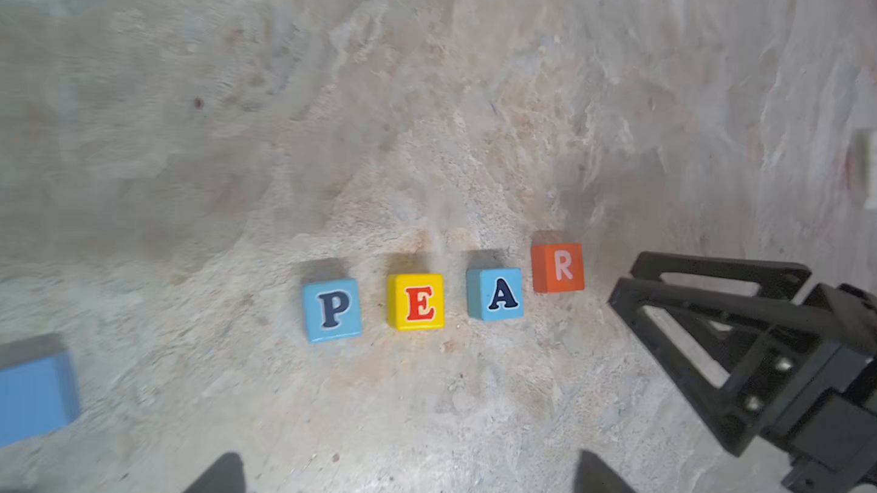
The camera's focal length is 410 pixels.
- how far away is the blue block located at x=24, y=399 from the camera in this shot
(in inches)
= 6.6
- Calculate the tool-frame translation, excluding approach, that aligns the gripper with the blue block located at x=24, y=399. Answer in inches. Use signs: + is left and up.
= 6.3, -1.8
